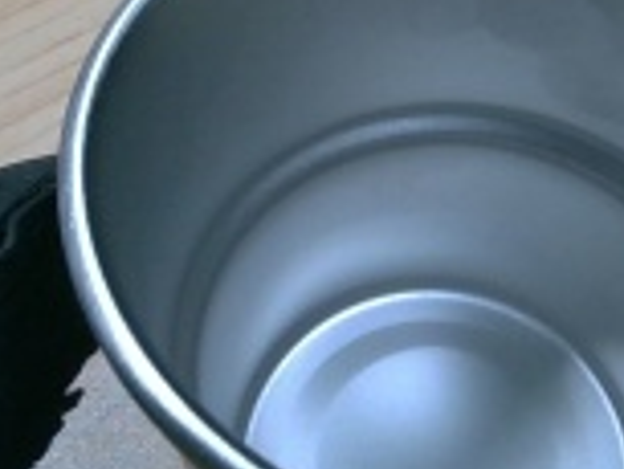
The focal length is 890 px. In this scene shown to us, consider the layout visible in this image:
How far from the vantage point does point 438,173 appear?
0.385 feet

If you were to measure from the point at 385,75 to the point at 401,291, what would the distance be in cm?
4.3

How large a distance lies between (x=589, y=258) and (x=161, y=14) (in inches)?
2.74

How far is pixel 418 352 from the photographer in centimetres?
13.8

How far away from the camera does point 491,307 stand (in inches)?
5.39

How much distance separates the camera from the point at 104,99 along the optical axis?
2.78 inches

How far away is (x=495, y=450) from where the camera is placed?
0.137 m

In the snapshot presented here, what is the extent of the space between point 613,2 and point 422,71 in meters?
0.025

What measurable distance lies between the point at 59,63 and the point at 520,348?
11.7 centimetres

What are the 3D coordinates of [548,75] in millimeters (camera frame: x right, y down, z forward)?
(28, -19, 103)

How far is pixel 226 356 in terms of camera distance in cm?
11.4

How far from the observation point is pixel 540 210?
0.118 meters

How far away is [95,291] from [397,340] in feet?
0.279

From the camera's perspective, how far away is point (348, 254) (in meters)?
0.127

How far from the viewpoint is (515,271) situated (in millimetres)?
129

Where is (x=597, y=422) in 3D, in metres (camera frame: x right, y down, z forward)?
(0.044, 0.028, 0.135)

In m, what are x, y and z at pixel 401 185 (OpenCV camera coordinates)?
(0.012, -0.007, 0.119)
